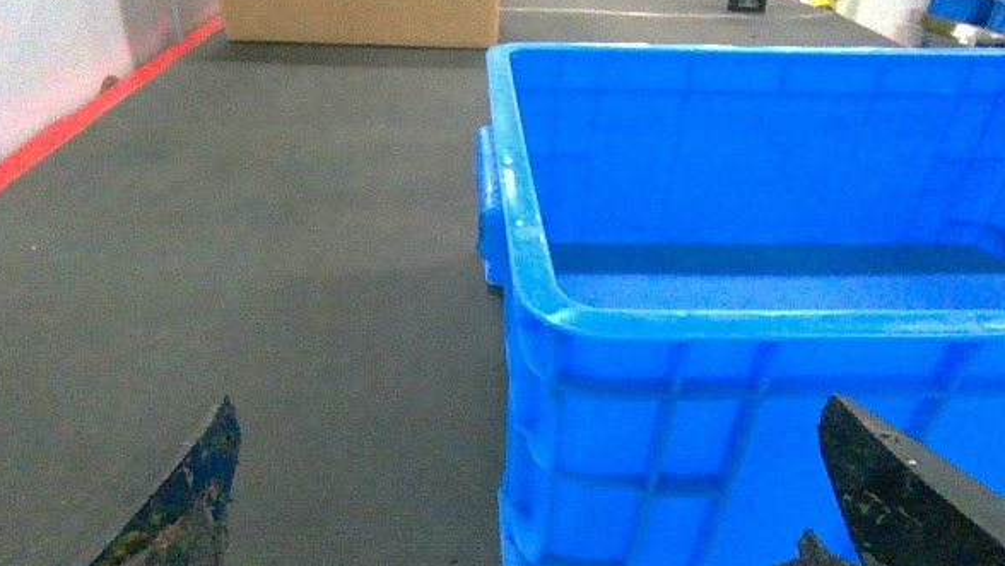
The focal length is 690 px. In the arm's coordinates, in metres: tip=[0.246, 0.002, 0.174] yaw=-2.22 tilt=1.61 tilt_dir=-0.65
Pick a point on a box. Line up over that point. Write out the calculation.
Box: at (732, 358)
Spot straight below the gripper: below the picture
Error right in the picture: about 0.075 m
Error up in the picture: about 0.105 m
Picture right, in the arm's axes = (cos(yaw), sin(yaw)) = (cos(-2.22), sin(-2.22)) = (-0.605, -0.797)
Picture up, in the arm's axes = (-sin(yaw), cos(yaw)) = (0.797, -0.605)
Move = error right * picture right + error up * picture up = 0.075 * (-0.605, -0.797) + 0.105 * (0.797, -0.605) = (0.038, -0.123) m
Target = tip + move = (0.246, 0.002) + (0.038, -0.123) = (0.284, -0.121) m
Length of the move = sqrt(0.038^2 + (-0.123)^2) = 0.129 m
Lined up before moving (within 0.02 m)? 0.129 >= 0.02, so no
